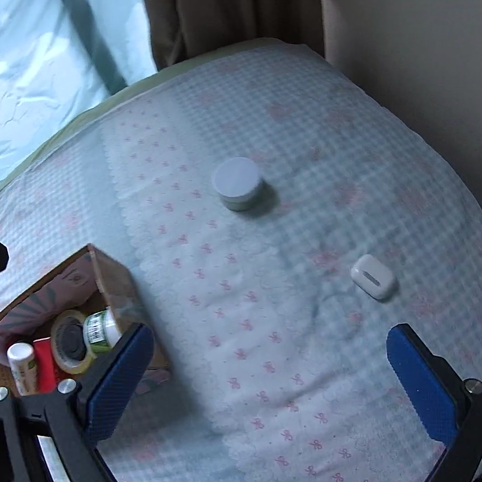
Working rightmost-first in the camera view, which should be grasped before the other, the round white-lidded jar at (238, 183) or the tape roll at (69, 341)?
The round white-lidded jar
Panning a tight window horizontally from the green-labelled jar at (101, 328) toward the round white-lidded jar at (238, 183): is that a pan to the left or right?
Right
